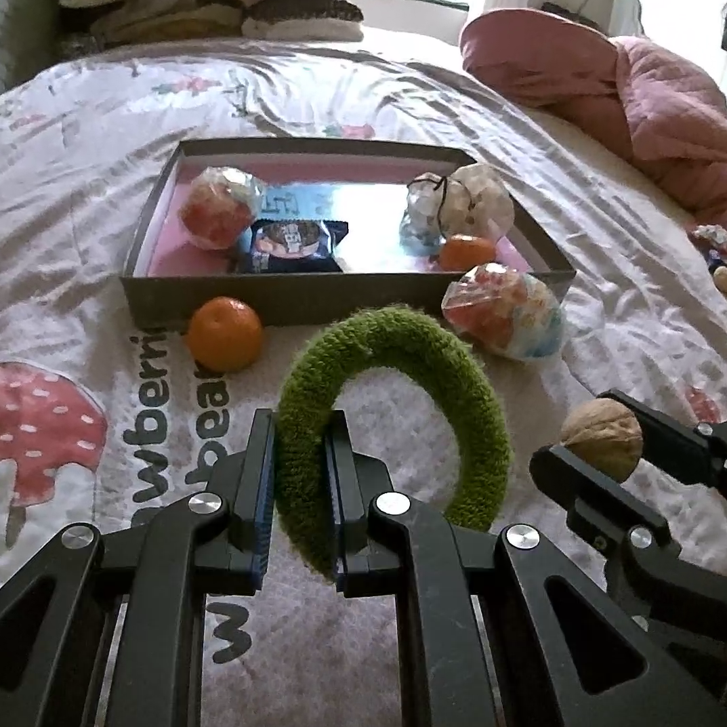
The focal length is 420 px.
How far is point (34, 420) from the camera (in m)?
0.178
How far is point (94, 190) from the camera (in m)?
0.349
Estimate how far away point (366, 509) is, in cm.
7.9
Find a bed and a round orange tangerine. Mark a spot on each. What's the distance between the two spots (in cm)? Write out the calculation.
Bed: at (53, 228), depth: about 30.4 cm
Round orange tangerine: at (223, 333), depth: about 21.0 cm
Difference across the image: about 19.1 cm
Depth difference = 30.4 - 21.0 = 9.4 cm
Straight-line distance = sqrt(difference across the image^2 + depth difference^2) = sqrt(19.1^2 + 9.4^2) = 21.3 cm
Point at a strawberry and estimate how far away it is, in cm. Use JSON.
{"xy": [29, 426], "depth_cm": 17.5}
